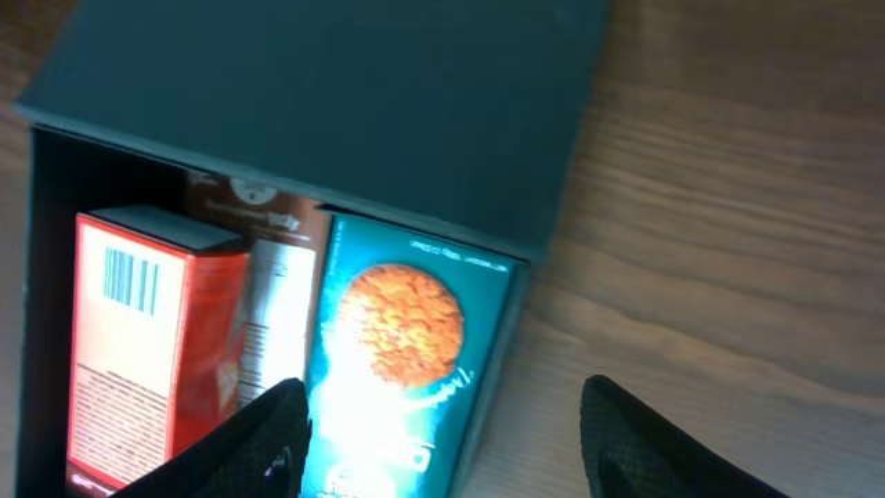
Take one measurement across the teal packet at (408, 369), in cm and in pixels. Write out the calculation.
True size ≈ 7.6 cm
Edges: (311, 352), (479, 382)
Apparent size = sqrt((479 - 311)^2 + (382 - 352)^2) = 171 px
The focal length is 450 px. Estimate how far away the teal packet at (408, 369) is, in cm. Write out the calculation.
Distance = focal length * true size / apparent size = 450 * 7.6 / 171 = 20.0 cm
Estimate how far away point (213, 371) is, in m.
0.20
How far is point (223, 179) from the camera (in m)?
0.21
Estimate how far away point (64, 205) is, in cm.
18.2
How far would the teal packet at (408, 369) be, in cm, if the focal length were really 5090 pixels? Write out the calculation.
Distance = focal length * true size / apparent size = 5090 * 7.6 / 171 = 226.2 cm
